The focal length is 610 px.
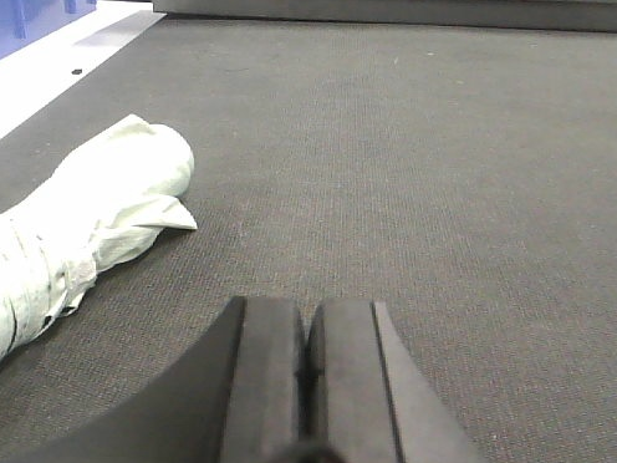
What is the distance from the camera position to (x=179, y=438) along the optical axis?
0.238 feet

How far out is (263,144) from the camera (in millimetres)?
537

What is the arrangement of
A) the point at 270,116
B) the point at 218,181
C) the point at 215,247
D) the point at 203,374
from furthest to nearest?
the point at 270,116 > the point at 218,181 > the point at 215,247 > the point at 203,374

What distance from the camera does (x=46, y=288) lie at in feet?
0.944

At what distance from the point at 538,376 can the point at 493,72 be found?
533 mm

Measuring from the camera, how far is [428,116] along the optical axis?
61.1 centimetres

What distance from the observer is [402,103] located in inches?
25.30

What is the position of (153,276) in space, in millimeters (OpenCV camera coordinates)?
(-89, 26, 351)

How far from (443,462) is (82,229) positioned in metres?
0.277

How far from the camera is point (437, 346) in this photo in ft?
1.015

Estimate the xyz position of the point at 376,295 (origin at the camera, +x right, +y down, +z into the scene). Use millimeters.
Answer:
(39, 37, 361)

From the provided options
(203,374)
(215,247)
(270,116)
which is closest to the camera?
(203,374)

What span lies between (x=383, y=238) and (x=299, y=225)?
57mm

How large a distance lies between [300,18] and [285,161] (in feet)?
1.671

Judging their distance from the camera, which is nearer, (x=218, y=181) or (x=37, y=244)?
(x=37, y=244)

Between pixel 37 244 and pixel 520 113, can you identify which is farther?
pixel 520 113

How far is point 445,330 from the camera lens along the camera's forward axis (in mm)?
321

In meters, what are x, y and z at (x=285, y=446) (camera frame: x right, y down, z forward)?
(-0.003, 0.027, 0.078)

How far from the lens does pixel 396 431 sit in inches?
3.19

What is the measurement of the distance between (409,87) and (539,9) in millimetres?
368

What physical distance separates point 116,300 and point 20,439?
0.093 meters

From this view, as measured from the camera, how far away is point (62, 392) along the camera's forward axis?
27.2 centimetres

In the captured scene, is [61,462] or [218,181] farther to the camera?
[218,181]
